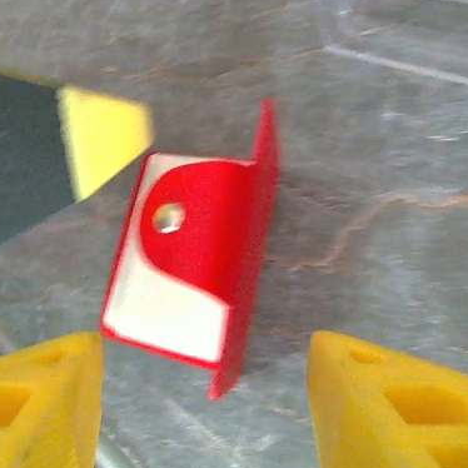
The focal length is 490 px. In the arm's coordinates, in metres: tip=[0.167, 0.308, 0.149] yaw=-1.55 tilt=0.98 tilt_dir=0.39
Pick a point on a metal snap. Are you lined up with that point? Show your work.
Metal snap: at (167, 217)
Where the gripper would land if it went straight down: (363, 377)
Error right in the picture ≈ -0.055 m
Error up in the picture ≈ 0.059 m
Picture right, in the arm's axes = (cos(yaw), sin(yaw)) = (cos(-1.55), sin(-1.55)) = (0.021, -1.000)
Picture up, in the arm's axes = (-sin(yaw), cos(yaw)) = (1.000, 0.021)
Move = error right × picture right + error up × picture up = -0.055 × (0.021, -1.000) + 0.059 × (1.000, 0.021) = (0.058, 0.056) m
Goal = tip + move = (0.167, 0.308) + (0.058, 0.056) = (0.225, 0.364) m
Length of the move = √(0.058² + 0.056²) = 0.081 m
Lined up (within 0.02 m)? 0.081 ≥ 0.02, so no
